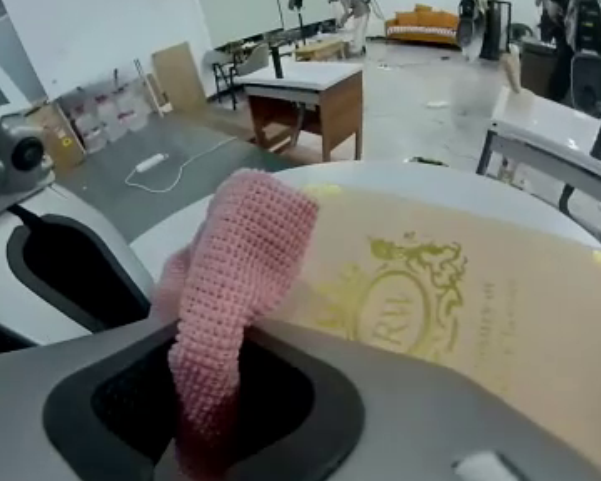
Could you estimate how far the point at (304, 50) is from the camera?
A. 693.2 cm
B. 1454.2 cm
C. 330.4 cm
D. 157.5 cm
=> C
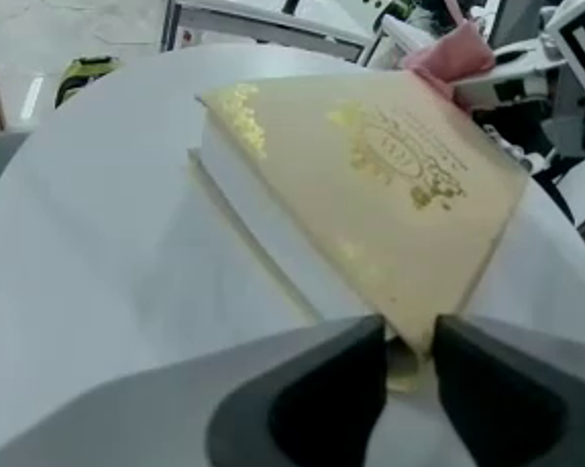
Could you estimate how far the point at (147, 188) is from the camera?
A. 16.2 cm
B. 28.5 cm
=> A
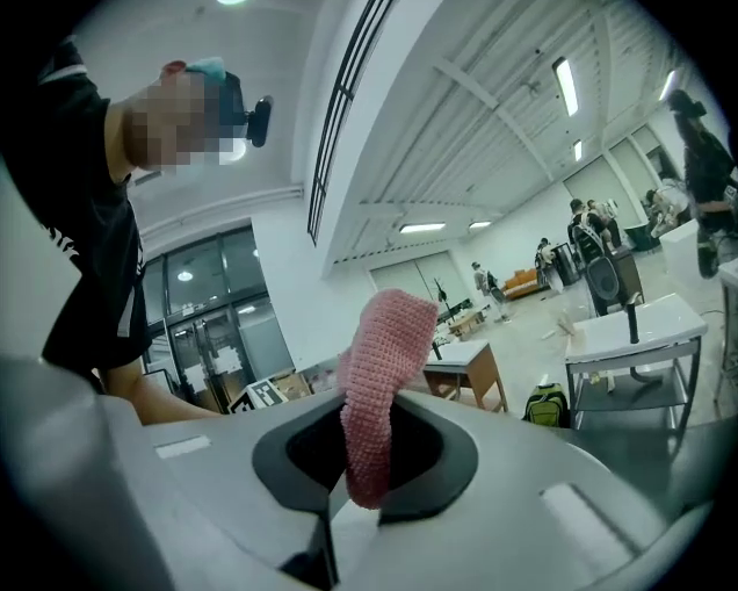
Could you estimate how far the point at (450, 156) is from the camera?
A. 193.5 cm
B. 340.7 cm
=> A
